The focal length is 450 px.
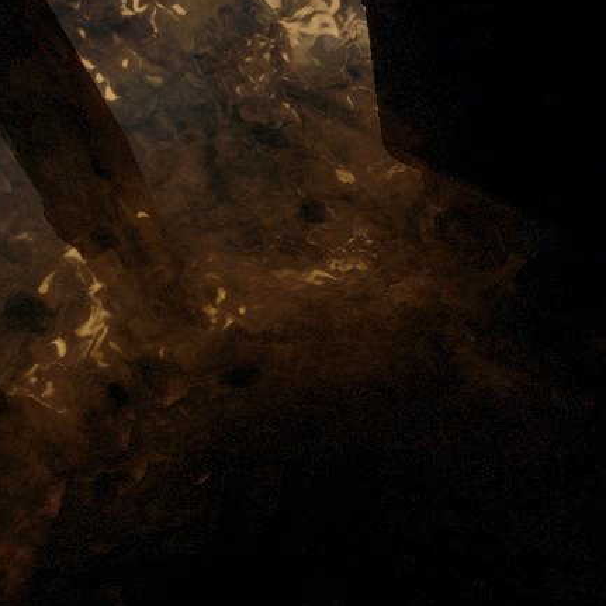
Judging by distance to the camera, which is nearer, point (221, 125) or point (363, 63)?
point (221, 125)

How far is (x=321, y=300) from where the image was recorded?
2790mm

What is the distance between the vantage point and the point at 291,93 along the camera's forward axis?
537cm

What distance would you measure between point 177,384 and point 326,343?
88cm

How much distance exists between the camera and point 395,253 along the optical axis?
2836 millimetres

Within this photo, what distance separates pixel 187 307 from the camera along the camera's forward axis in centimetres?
316

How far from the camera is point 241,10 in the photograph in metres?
6.76

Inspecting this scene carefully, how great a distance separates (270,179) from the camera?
13.7ft

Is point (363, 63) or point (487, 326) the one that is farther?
point (363, 63)

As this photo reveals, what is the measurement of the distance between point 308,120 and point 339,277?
8.27ft

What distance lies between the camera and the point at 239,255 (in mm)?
3494

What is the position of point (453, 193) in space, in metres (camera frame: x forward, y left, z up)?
(2.43, -0.80, 0.59)

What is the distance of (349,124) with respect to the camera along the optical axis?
4346 millimetres

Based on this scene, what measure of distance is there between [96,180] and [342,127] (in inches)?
106

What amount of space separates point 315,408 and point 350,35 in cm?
735

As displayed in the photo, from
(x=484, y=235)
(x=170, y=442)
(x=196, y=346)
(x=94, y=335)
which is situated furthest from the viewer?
(x=94, y=335)

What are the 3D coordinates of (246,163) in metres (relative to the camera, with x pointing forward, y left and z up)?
(4.49, 0.57, 1.41)

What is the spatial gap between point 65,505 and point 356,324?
179 cm

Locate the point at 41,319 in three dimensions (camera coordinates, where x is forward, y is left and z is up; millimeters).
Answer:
(3490, 2083, -134)

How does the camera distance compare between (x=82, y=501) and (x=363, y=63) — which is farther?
(x=363, y=63)

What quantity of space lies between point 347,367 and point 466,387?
543mm

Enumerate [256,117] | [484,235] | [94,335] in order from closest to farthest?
[484,235] → [94,335] → [256,117]

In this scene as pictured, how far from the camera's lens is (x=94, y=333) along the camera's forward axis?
312cm
